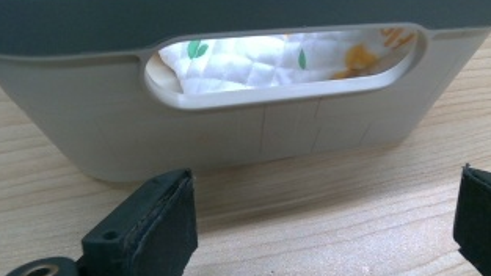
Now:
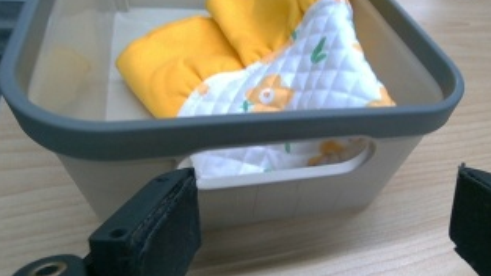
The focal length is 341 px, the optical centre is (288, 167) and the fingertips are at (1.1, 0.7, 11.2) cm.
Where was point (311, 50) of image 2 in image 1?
out of view
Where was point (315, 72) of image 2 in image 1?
out of view
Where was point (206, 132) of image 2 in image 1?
[179, 8]
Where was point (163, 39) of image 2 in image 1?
out of view
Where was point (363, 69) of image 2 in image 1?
out of view
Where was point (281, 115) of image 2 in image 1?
out of view
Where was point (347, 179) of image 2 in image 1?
[383, 99]
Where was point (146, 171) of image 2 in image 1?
[102, 78]
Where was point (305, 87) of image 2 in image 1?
out of view
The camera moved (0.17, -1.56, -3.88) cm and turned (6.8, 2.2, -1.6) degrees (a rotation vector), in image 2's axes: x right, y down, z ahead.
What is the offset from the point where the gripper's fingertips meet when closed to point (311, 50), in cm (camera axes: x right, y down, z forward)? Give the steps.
Same point in image 1: out of view, so can't triangulate
Depth ≈ 19.0 cm
Right of the camera = (x - centre x) · depth / focal length = (311 - 288) · 19.0 / 341 = 1.3 cm
Down from the camera = (y - centre y) · depth / focal length = (50 - 167) · 19.0 / 341 = -6.5 cm
Offset = (right, down, depth) - fingertips = (1.3, -6.5, 19.0) - (1.1, 0.7, 11.2) = (0.2, -7.2, 7.8) cm
Between the fingers? no
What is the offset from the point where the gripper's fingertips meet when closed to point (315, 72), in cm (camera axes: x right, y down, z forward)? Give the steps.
Same point in image 1: out of view, so can't triangulate
Depth ≈ 18.2 cm
Right of the camera = (x - centre x) · depth / focal length = (315 - 288) · 18.2 / 341 = 1.4 cm
Down from the camera = (y - centre y) · depth / focal length = (72 - 167) · 18.2 / 341 = -5.1 cm
Offset = (right, down, depth) - fingertips = (1.4, -5.1, 18.2) - (1.1, 0.7, 11.2) = (0.3, -5.8, 7.0) cm
Between the fingers? no
